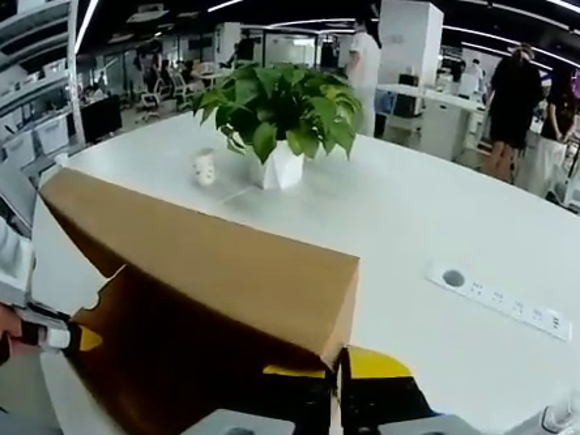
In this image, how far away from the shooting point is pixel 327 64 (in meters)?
5.444

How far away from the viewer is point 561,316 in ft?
0.911

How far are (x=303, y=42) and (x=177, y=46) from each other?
2854 millimetres

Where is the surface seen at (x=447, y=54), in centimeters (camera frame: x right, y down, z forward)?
(325.2, -361.7, 450.3)

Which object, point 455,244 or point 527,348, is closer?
point 527,348

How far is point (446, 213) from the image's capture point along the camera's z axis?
56.6 centimetres

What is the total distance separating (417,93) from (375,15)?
3.182 metres

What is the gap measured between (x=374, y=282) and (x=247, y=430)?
382 mm

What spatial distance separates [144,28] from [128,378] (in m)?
6.497

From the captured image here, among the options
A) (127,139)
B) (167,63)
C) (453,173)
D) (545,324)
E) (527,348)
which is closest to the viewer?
(527,348)

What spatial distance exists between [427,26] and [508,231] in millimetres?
5196

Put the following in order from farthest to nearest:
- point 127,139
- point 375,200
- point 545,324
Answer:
point 127,139
point 375,200
point 545,324

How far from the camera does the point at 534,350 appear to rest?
0.812 feet

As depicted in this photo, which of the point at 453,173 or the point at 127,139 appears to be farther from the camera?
the point at 127,139

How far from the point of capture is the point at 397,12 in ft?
12.977

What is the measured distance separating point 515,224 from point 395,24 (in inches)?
212.24

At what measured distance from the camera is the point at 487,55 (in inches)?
156.42

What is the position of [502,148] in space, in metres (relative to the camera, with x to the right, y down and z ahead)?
(1.982, -0.678, 1.992)

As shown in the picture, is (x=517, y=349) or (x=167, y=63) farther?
(x=167, y=63)

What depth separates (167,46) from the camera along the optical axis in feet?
15.570

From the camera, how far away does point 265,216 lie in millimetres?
573

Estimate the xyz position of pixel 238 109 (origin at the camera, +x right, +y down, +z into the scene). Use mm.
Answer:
(-114, -226, 544)

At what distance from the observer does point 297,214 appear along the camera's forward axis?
0.574 metres
